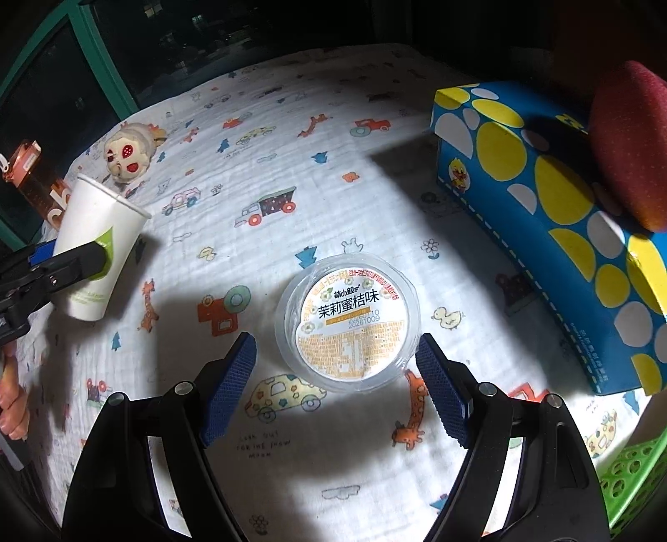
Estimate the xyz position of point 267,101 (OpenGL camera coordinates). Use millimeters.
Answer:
(-103, 254, -321)

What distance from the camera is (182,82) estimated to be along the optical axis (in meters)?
0.36

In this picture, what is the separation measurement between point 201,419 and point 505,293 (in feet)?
0.57

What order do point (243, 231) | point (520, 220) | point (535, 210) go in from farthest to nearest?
point (243, 231), point (520, 220), point (535, 210)

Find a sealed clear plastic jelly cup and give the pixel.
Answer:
[348,327]

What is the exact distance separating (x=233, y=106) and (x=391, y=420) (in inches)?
18.27

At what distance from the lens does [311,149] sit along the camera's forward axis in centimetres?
23.8

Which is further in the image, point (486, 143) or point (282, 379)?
point (282, 379)

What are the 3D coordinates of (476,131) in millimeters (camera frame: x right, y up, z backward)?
(80, 78, -115)

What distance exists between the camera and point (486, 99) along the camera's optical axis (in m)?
0.11

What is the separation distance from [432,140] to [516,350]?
0.672 ft

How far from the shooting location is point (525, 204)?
107 millimetres

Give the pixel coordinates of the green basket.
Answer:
[634, 471]

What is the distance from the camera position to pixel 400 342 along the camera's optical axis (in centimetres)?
10.8

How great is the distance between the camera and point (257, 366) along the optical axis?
0.15 meters

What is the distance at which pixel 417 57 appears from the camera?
1.207 ft

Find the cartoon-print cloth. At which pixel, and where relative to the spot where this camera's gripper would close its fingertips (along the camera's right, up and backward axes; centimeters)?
[271, 138], offset (-7.5, 18.8, -13.4)

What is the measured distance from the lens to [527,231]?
119 mm

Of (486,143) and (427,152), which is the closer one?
(486,143)

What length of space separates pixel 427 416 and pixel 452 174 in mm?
163
